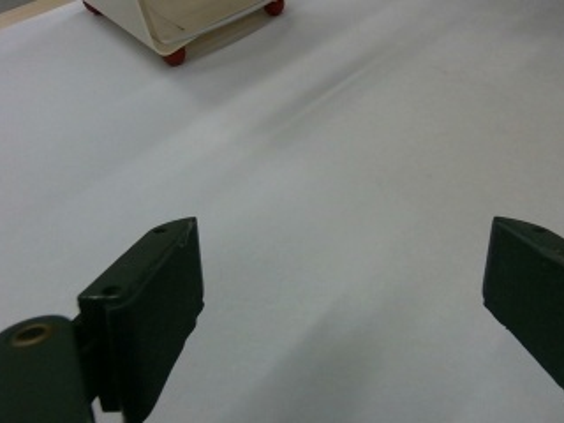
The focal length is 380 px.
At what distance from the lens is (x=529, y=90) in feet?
0.75

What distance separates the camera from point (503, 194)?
17.9 centimetres

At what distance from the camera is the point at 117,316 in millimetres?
64

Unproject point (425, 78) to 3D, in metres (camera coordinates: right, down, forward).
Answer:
(0.095, -0.088, 0.245)

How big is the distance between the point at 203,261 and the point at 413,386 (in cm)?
9.8

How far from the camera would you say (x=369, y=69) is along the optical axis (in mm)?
257

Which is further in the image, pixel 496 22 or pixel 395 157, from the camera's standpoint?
pixel 496 22

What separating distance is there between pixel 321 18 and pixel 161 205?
0.692ft

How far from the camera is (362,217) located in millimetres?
179

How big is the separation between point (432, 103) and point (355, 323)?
0.15m

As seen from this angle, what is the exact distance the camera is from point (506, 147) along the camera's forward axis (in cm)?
19.9

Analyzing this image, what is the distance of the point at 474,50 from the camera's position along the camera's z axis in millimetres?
261

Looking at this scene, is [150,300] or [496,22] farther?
[496,22]

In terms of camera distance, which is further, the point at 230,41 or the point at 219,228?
the point at 230,41

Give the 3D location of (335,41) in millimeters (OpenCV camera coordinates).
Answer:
(41, -128, 284)

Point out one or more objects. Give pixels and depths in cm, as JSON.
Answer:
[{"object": "box", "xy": [178, 23], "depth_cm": 26.4}]

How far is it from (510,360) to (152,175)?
188mm

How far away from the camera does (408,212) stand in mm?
179
